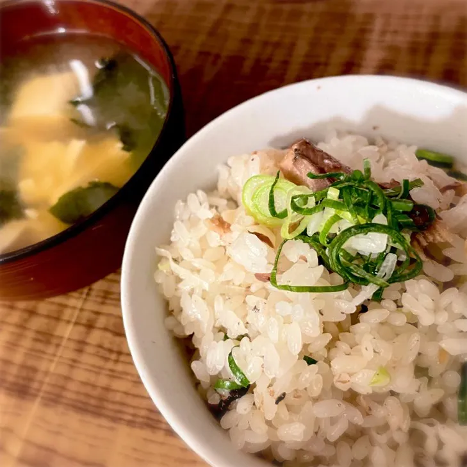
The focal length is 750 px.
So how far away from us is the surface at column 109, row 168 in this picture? 24.1 centimetres.
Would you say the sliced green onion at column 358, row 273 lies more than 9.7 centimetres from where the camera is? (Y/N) Y.
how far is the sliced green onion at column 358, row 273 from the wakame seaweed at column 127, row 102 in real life 11.4 centimetres.
